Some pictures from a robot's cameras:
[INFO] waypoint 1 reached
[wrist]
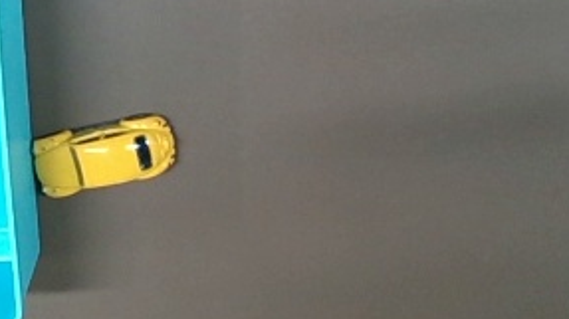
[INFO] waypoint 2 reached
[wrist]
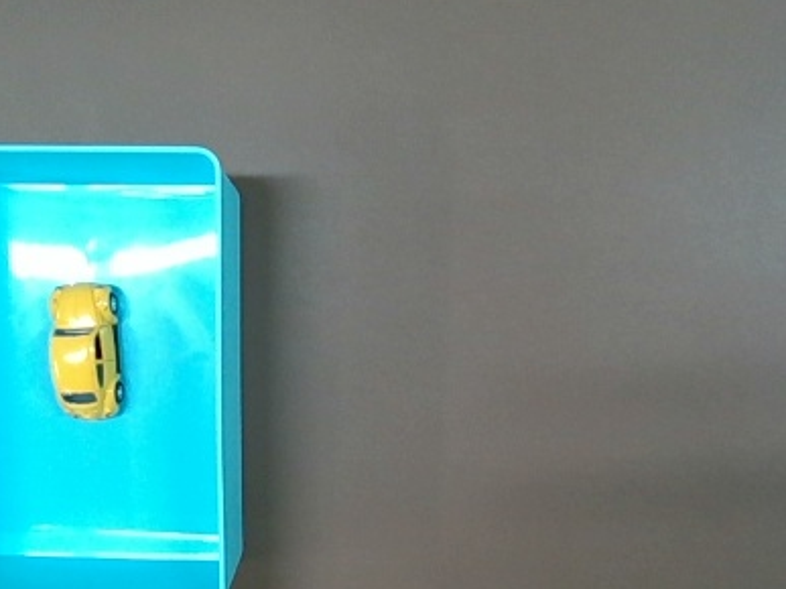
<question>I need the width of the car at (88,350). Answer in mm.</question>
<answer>around 49 mm</answer>
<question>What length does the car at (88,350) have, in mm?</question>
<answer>around 103 mm</answer>
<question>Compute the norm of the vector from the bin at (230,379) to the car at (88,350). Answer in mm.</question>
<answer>around 113 mm</answer>
